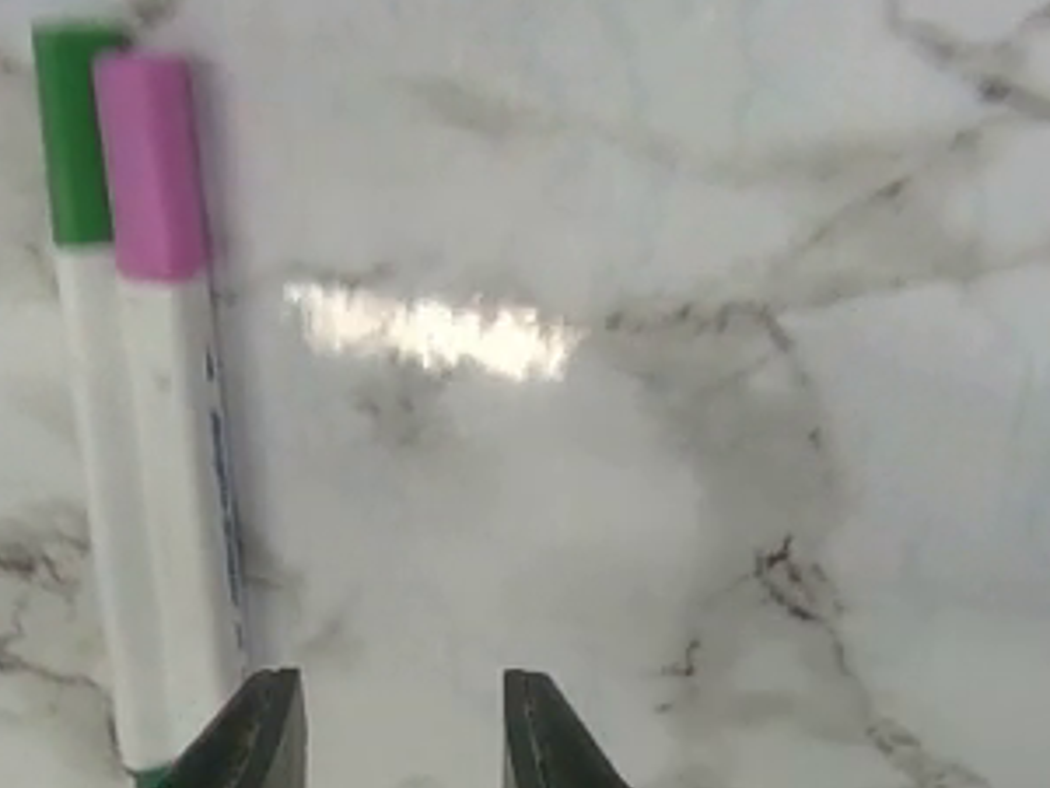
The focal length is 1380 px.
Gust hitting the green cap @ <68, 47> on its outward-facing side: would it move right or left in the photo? Right
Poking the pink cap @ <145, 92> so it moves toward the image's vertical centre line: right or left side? Left
